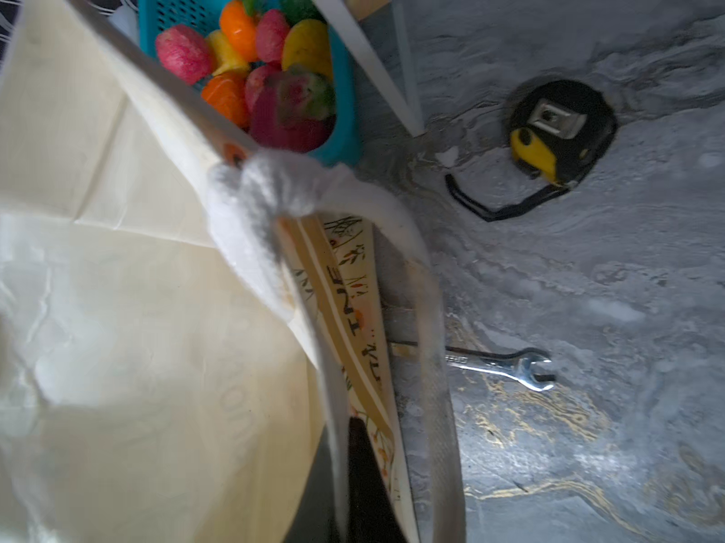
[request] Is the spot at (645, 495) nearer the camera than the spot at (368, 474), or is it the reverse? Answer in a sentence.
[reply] In this photo, of the spot at (645, 495) and the spot at (368, 474), the one closer to the camera is the spot at (368, 474).
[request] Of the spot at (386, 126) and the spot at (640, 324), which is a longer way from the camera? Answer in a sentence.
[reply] Of the spot at (386, 126) and the spot at (640, 324), the one with the larger depth is the spot at (386, 126).
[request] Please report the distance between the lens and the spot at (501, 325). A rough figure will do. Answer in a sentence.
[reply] The spot at (501, 325) lies at roughly 277 mm from the camera.
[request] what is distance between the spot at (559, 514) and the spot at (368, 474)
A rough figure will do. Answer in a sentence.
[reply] Measured in 3D, the distance from the spot at (559, 514) to the spot at (368, 474) is 281 mm.
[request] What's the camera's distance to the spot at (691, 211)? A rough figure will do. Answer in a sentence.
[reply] In this image, the depth of the spot at (691, 211) is roughly 228 mm.
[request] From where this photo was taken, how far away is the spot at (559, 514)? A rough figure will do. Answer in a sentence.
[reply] The camera depth at the spot at (559, 514) is 259 mm.
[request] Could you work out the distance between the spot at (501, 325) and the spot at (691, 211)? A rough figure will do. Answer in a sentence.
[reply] The 3D distance between the spot at (501, 325) and the spot at (691, 211) comes to 146 mm.
